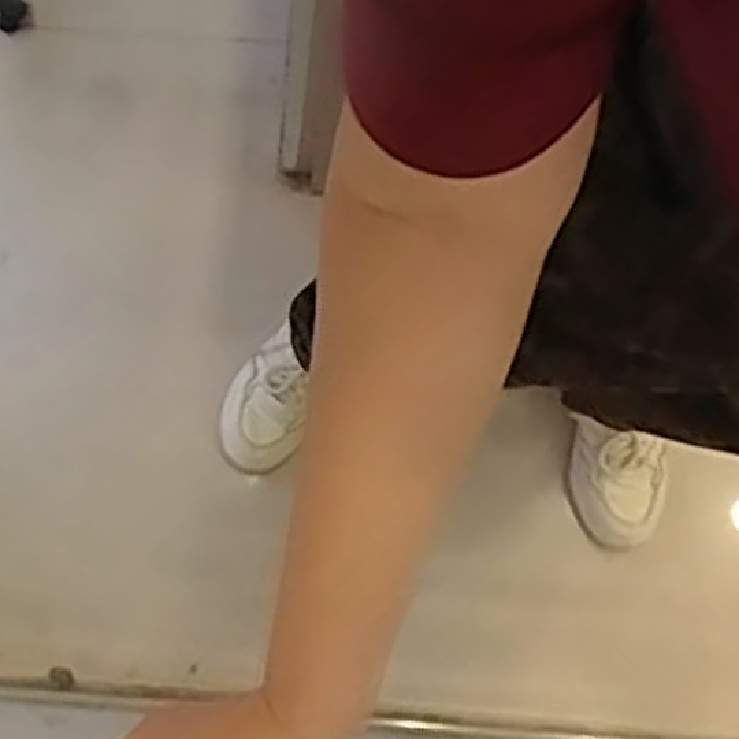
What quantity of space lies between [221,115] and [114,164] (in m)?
0.13

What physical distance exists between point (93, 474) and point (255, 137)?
0.41 m

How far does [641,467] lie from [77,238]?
25.05 inches

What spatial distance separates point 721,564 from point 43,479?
712 mm

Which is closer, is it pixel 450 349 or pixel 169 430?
pixel 450 349

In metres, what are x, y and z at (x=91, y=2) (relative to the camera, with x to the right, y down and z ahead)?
(-0.329, -0.435, 1.188)

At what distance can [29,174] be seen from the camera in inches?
44.18

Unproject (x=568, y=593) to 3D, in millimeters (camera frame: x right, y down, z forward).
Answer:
(197, 222, 1148)

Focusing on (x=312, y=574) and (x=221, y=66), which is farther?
(x=221, y=66)

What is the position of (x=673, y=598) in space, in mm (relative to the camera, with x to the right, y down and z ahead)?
(305, 228, 1167)

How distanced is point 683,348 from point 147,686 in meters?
0.70

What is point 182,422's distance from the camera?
1.16 meters

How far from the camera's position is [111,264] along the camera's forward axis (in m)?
1.15

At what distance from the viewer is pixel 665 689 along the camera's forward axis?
3.755 feet

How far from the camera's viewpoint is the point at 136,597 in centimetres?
110.7

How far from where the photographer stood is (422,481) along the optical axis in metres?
0.41

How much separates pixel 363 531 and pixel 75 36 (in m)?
0.96

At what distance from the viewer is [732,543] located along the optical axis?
1184 mm

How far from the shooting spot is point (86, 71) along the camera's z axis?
3.825ft

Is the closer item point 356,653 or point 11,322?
point 356,653

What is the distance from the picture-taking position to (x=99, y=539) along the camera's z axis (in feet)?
3.66
